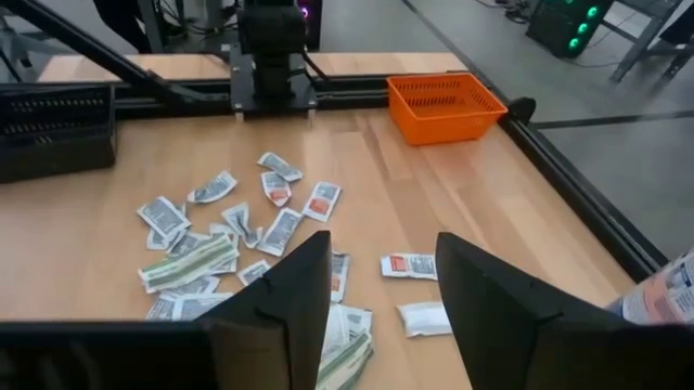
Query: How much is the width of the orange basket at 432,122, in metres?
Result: 0.170 metres
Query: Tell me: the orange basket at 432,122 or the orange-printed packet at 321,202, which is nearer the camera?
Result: the orange-printed packet
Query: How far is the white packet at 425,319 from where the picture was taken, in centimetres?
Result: 33.8 centimetres
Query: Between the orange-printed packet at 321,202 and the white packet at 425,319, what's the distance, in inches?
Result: 6.9 inches
